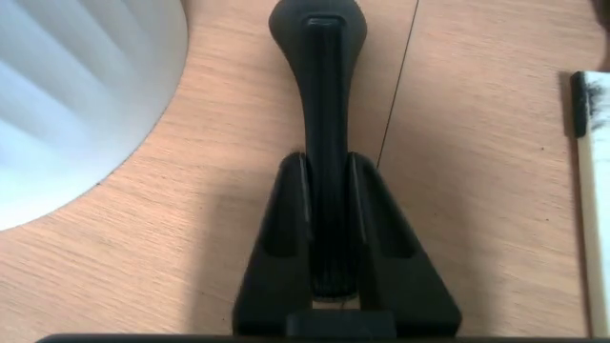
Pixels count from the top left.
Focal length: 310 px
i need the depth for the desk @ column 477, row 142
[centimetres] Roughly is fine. 16
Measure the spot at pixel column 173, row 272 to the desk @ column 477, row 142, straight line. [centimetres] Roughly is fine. 16
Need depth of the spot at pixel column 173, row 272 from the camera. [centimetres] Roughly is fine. 14
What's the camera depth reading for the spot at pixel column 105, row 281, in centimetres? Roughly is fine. 14
